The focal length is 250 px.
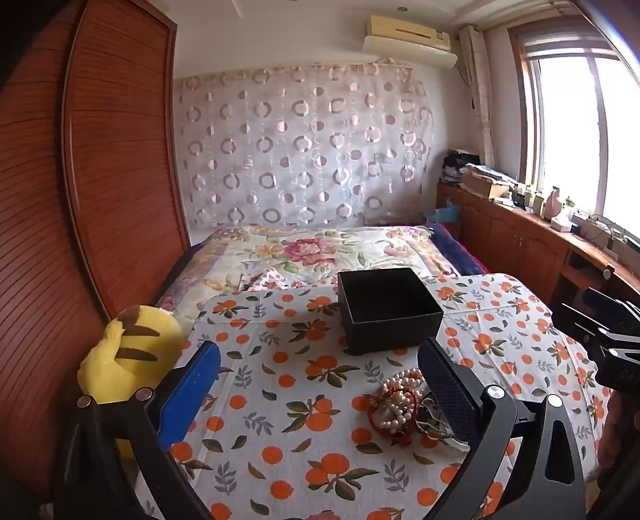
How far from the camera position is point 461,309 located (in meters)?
0.381

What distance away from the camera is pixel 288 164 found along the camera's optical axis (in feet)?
6.438

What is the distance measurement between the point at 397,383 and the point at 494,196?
6.012 ft

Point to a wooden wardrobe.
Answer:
(60, 180)

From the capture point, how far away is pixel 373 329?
29.3 centimetres

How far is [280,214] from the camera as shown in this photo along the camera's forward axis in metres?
2.173

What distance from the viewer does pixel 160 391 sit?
0.213 feet

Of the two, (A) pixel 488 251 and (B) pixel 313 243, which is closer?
(B) pixel 313 243

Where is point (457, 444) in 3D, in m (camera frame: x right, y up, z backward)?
(0.146, -0.182, -0.183)

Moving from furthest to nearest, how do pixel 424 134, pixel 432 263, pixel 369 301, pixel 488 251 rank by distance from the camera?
pixel 424 134 → pixel 488 251 → pixel 432 263 → pixel 369 301

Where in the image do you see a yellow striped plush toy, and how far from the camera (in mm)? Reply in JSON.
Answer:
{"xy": [120, 360], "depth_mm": 360}

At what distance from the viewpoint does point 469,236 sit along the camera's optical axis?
1.743 m

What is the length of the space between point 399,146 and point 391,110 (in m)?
0.347

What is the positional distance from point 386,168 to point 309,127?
0.768m

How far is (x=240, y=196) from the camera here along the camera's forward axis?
205.8cm

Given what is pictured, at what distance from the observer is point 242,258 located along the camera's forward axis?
3.818 feet

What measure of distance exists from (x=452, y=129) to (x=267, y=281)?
2.268 m

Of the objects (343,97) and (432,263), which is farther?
(343,97)

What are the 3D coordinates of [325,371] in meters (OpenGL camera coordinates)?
(0.008, -0.125, -0.295)
